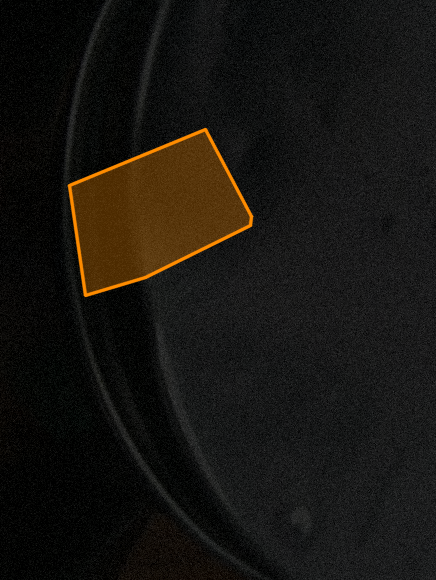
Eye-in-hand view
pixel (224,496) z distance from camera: 0.051 metres
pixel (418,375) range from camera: 0.061 metres
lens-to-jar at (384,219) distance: 0.059 metres
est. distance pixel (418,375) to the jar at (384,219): 0.015 metres
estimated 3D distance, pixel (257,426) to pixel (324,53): 0.032 metres
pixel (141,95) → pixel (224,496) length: 0.031 metres
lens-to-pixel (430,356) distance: 0.062 metres
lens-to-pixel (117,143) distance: 0.050 metres
